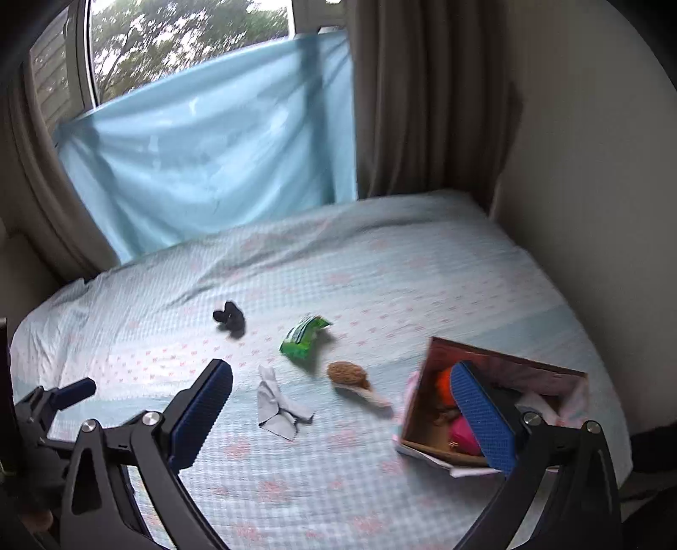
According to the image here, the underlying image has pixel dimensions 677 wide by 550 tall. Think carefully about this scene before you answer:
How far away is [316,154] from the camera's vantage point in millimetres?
878

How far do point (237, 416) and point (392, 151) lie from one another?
32.24 inches

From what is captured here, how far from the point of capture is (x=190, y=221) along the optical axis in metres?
0.921

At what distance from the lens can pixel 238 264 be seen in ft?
2.152

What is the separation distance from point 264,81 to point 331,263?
670 mm

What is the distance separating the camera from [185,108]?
61.8 cm

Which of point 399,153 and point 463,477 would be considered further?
point 399,153

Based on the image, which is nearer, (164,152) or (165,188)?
(164,152)

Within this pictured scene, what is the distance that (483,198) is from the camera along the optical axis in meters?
0.876

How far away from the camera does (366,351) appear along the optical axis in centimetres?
48.0

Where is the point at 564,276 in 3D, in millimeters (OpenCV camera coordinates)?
(703, -43, 593)

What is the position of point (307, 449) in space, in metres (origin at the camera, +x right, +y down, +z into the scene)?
(-0.054, 0.259, 0.364)

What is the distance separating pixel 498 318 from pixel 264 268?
57.3 centimetres

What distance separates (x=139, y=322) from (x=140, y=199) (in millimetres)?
560

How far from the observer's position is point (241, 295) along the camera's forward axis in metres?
0.597

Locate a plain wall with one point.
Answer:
(593,190)

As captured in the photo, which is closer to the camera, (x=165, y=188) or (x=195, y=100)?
(x=195, y=100)

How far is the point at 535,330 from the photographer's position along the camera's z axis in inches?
18.02
